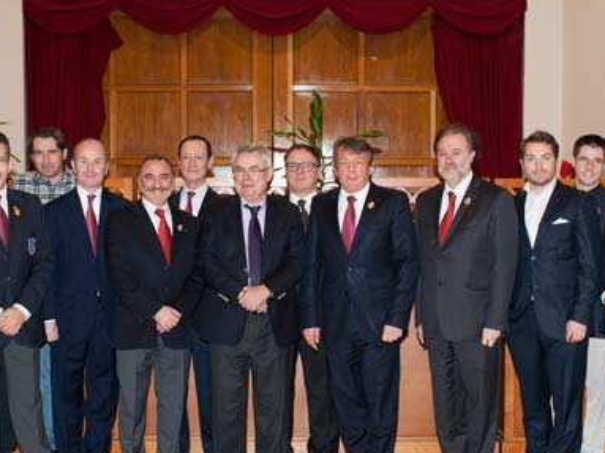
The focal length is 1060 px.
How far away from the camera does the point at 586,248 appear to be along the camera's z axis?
458cm

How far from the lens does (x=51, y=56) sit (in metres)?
10.7

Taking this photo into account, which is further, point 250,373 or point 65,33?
point 65,33

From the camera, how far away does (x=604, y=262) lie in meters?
4.69

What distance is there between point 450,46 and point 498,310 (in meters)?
6.65

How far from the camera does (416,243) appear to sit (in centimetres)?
457

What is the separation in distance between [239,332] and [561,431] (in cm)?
148

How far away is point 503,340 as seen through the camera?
4779 millimetres

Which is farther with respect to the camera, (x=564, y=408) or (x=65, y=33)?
(x=65, y=33)

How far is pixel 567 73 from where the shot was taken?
10652 millimetres

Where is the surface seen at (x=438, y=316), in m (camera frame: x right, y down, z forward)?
(0.58, 0.39, 4.51)

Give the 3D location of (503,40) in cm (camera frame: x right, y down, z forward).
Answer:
(204, -189, 1074)

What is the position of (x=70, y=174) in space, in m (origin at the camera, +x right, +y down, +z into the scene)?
(-1.18, -0.27, 5.40)

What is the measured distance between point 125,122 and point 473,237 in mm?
6966

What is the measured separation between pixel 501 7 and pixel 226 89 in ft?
9.50

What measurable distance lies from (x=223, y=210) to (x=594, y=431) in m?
2.10

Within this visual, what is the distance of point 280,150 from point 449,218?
4.69m

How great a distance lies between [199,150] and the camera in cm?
485

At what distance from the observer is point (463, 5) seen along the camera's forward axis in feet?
34.7

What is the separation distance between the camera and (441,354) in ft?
14.9
